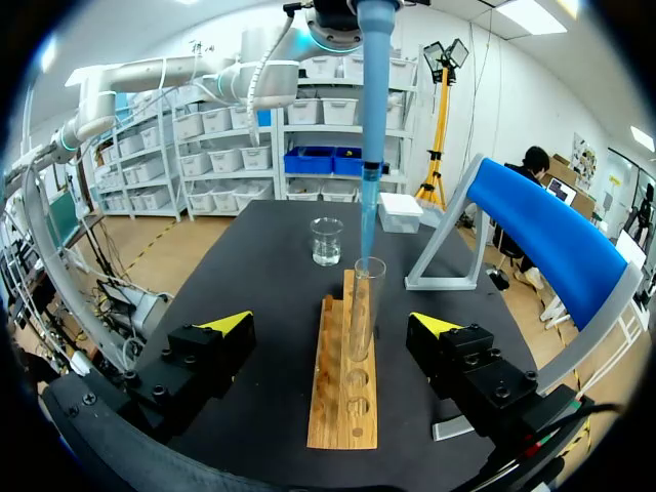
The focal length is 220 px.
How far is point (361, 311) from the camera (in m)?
0.156
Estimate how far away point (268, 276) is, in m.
0.421
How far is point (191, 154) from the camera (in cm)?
208.3
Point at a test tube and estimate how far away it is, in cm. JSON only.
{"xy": [365, 318], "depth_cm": 15.9}
